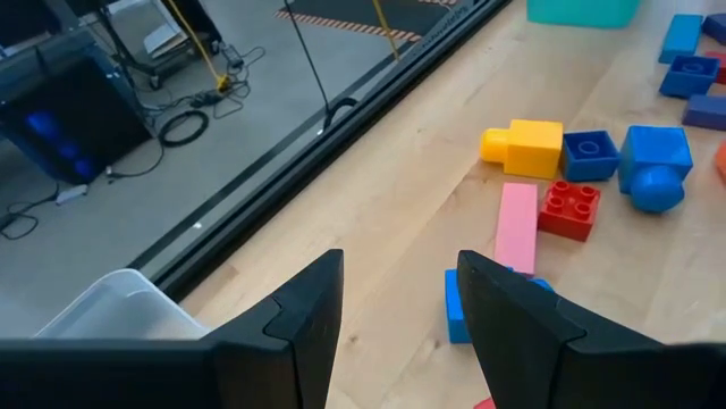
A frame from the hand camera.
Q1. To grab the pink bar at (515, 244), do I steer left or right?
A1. right

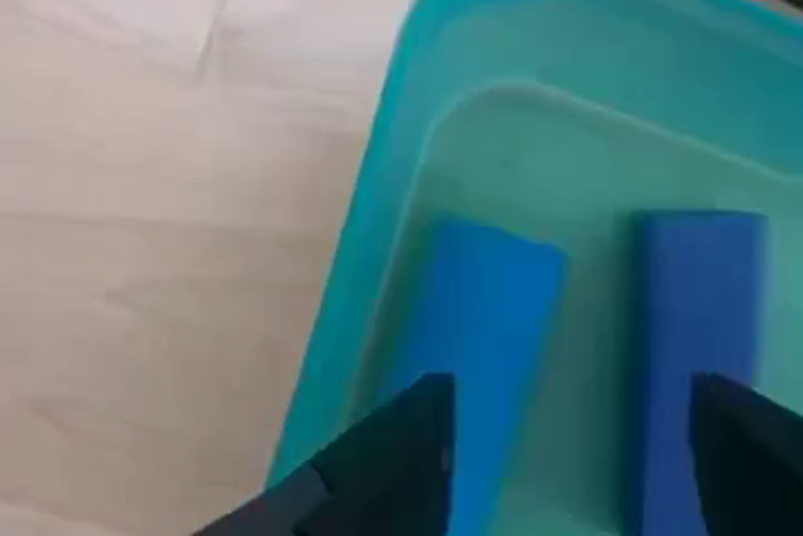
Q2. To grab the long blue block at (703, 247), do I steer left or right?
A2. right

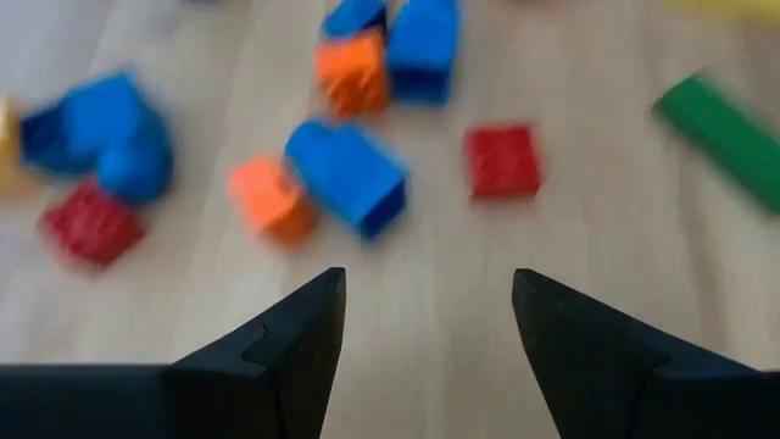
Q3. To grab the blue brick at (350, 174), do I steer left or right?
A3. left

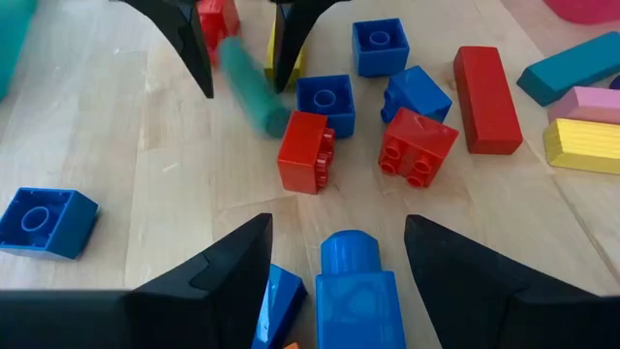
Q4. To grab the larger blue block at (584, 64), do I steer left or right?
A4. right

